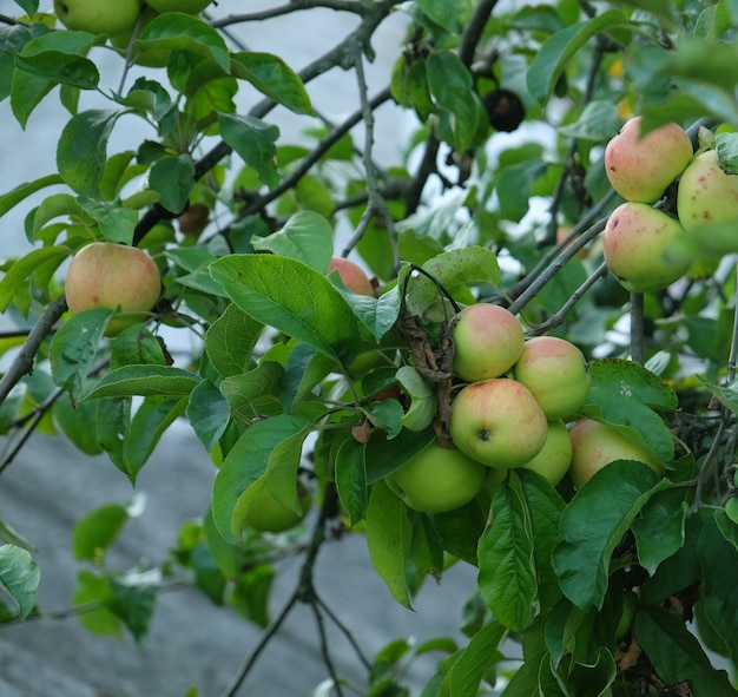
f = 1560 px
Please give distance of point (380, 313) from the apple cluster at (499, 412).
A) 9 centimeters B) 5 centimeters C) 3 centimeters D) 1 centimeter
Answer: A) 9 centimeters
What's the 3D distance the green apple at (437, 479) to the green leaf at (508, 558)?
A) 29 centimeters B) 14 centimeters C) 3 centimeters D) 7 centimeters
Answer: D) 7 centimeters
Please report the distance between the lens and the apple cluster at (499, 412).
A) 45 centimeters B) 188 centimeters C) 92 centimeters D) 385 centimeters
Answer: C) 92 centimeters
